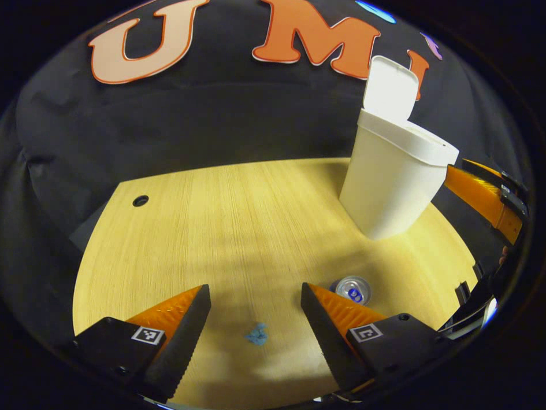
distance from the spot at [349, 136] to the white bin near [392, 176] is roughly 13 inches
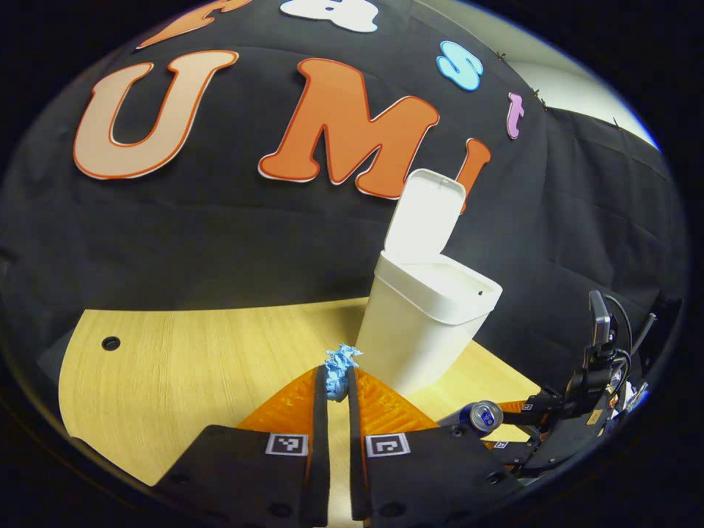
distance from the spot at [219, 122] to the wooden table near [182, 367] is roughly 21 inches
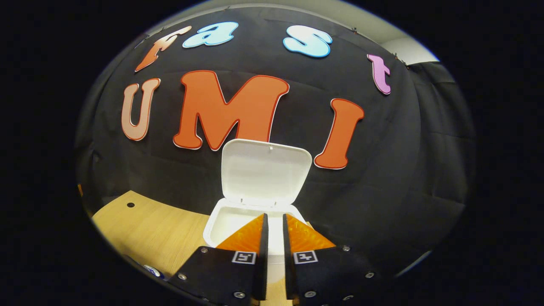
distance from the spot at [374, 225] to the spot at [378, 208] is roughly 4 inches
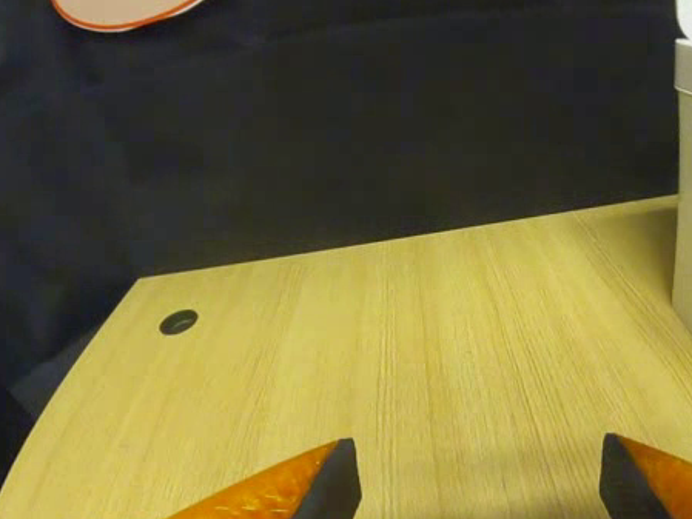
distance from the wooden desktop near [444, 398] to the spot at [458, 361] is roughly 2 inches
